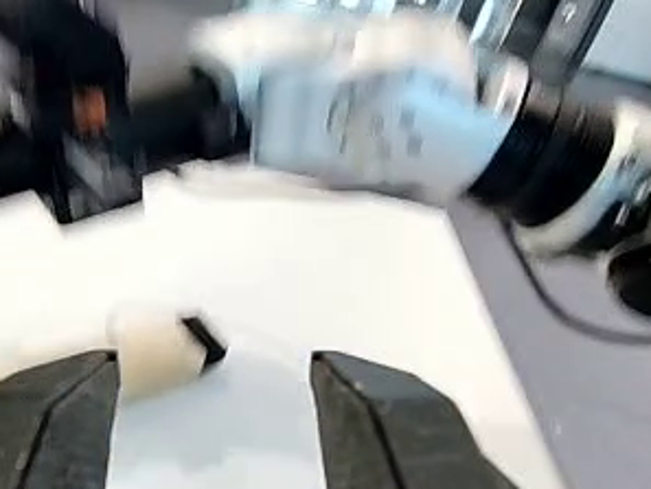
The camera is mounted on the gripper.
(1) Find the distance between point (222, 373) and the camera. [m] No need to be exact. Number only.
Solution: 0.37
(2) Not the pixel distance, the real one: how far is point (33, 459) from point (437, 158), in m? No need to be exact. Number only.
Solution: 0.27
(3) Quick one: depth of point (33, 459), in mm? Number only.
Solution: 60
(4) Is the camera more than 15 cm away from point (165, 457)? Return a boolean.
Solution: True
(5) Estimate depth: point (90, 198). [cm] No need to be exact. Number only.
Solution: 26
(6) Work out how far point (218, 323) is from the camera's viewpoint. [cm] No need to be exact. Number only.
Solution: 41
